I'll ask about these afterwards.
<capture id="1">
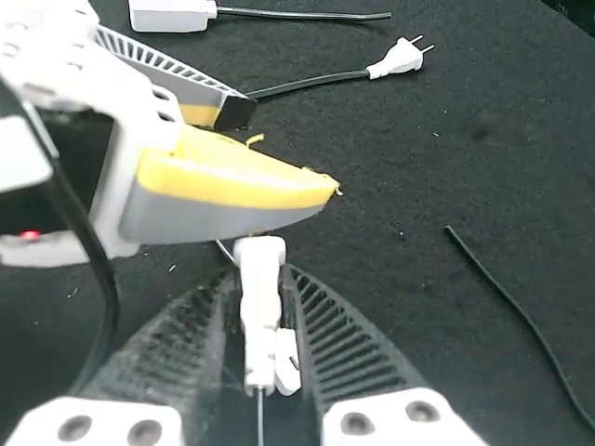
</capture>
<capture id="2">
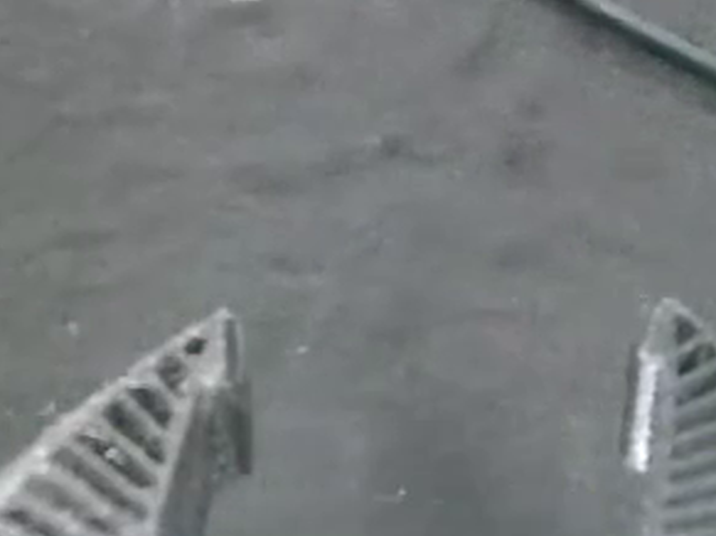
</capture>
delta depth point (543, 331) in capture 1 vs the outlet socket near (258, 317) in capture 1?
~11.0 centimetres
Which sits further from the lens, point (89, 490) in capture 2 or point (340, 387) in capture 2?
point (340, 387) in capture 2
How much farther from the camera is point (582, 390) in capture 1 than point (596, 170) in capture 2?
4.5 centimetres
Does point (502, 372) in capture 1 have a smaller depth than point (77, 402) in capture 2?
no
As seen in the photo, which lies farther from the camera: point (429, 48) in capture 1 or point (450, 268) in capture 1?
point (429, 48) in capture 1
